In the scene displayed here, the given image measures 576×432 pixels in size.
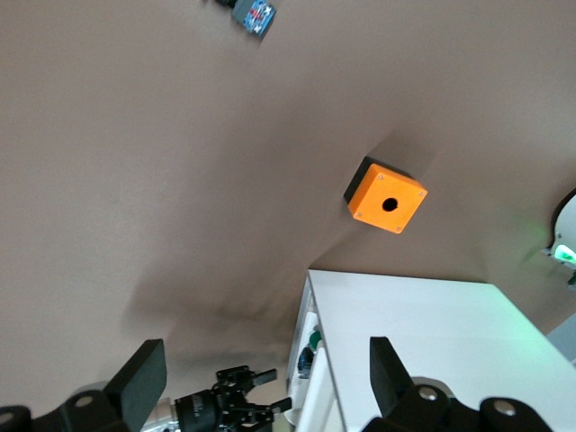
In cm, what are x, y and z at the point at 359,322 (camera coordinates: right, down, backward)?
(9.6, 14.5, -48.0)

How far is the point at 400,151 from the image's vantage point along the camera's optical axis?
49.4 centimetres

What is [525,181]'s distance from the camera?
1.764 feet

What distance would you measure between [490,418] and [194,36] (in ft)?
1.43

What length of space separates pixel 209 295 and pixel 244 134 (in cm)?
28.9

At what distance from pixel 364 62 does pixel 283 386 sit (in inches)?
25.60

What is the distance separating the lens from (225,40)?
1.325 feet

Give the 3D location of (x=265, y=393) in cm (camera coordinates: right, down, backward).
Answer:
(-5.3, 38.5, -75.6)

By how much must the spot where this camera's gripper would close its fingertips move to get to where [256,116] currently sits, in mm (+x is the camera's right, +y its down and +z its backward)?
(-32, -191, -288)

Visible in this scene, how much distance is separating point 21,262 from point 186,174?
0.30m

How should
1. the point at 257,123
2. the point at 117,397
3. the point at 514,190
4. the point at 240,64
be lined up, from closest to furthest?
the point at 117,397
the point at 240,64
the point at 257,123
the point at 514,190

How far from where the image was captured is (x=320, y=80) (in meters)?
0.44

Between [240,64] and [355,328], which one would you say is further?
[355,328]

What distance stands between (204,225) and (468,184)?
0.41 meters

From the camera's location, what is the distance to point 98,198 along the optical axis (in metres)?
0.49

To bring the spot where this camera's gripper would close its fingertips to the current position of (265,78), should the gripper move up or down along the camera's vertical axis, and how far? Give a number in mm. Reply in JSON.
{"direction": "up", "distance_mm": 231}

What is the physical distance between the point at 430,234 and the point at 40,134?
1.907ft

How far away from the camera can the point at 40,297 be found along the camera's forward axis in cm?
56.6

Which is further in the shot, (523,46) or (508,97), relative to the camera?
(508,97)

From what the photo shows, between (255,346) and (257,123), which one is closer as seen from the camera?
(257,123)

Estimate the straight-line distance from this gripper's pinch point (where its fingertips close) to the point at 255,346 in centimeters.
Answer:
54.7

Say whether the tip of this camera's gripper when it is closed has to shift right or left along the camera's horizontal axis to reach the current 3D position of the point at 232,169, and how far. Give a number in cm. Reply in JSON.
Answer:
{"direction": "left", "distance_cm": 6.9}

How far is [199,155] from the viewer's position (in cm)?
47.1

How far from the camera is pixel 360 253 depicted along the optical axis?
578 mm

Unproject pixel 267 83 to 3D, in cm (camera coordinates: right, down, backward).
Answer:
(-2.8, -16.7, -43.2)

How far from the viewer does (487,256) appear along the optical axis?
0.61 meters

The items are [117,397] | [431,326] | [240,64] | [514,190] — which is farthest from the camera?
[514,190]
